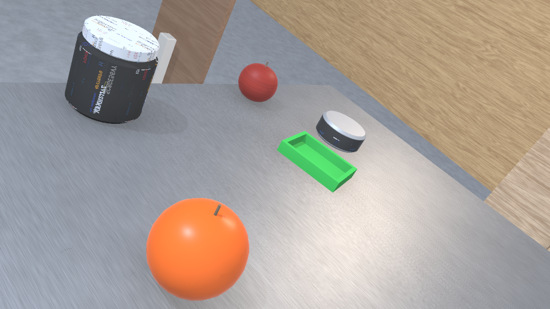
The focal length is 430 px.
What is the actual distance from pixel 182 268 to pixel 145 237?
91mm

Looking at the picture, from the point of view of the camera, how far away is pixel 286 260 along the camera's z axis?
1.448 feet

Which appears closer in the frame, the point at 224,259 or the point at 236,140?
the point at 224,259

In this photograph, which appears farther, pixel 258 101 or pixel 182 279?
pixel 258 101

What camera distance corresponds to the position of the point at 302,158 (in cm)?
61.0

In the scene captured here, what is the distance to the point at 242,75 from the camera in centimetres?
70.7

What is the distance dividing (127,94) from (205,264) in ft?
0.835

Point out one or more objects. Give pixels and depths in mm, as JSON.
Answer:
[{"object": "tray", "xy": [318, 157], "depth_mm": 662}, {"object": "jar", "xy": [111, 70], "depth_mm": 457}, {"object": "can", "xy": [340, 132], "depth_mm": 708}]

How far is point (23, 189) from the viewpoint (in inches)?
14.50

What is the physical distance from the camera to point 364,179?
677 millimetres

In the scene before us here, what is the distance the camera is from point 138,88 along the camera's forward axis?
487mm

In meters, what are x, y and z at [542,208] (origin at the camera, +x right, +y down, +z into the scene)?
(1.386, 0.278, 2.208)

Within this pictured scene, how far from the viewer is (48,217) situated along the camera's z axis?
14.01 inches

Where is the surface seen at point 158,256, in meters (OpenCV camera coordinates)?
(-0.086, 0.076, 0.316)

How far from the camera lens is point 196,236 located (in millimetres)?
313

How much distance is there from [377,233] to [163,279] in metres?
0.329

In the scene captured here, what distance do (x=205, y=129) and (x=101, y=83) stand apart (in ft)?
0.524

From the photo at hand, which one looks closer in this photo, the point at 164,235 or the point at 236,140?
the point at 164,235
